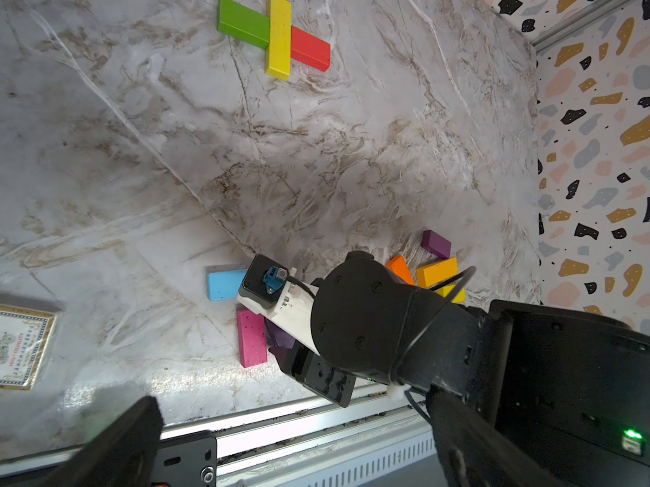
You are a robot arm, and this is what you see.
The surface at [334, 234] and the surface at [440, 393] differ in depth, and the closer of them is the surface at [440, 393].
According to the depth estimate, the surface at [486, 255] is sixty-one centimetres from the camera.
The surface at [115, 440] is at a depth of seven centimetres.
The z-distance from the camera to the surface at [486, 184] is sixty-two centimetres.
